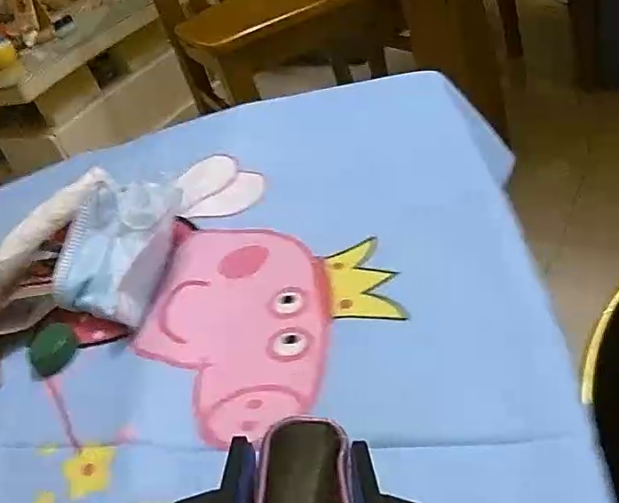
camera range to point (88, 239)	308 mm.
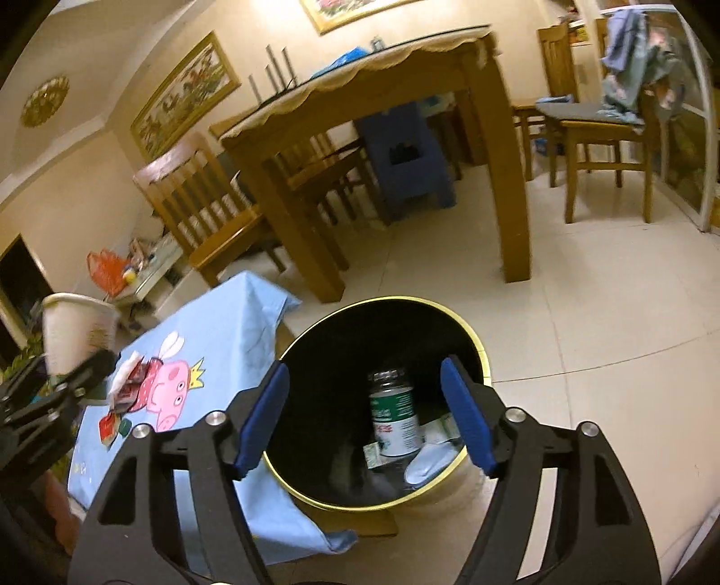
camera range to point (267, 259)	1738 mm.
